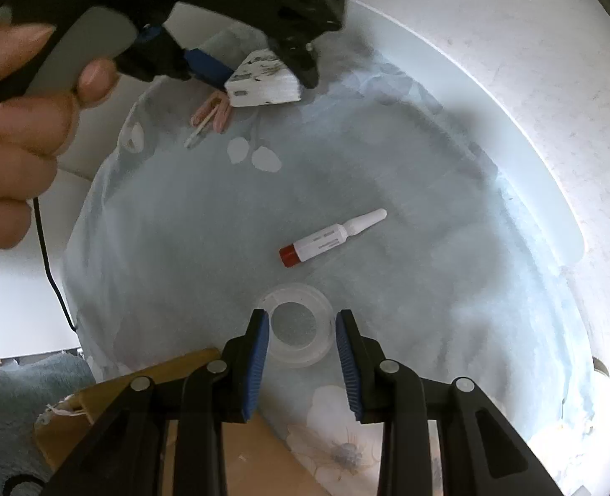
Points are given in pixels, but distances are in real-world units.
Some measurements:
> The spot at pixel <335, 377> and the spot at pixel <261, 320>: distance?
around 68 mm
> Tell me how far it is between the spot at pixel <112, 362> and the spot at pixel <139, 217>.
around 145 mm
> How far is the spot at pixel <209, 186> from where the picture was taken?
around 177 mm
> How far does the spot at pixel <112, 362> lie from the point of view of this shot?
around 179 mm
